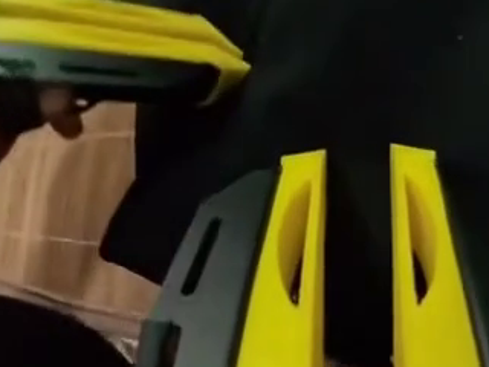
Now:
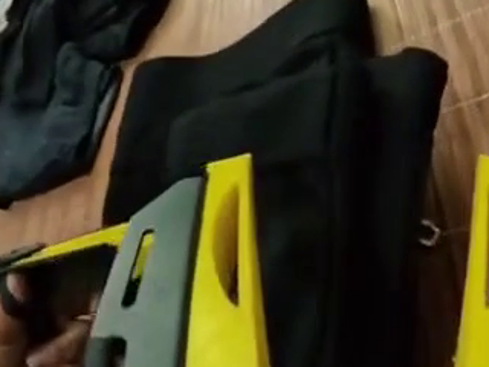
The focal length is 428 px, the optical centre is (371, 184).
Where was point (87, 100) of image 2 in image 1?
out of view
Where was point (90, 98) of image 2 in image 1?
out of view
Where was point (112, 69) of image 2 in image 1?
out of view
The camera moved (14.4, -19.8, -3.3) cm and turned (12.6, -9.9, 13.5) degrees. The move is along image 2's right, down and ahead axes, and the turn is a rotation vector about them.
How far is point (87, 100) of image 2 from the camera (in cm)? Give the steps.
In image 1: out of view, so can't triangulate
Estimated depth ≈ 48.1 cm
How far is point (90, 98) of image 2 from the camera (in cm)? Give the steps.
In image 1: out of view, so can't triangulate
Estimated depth ≈ 48.0 cm
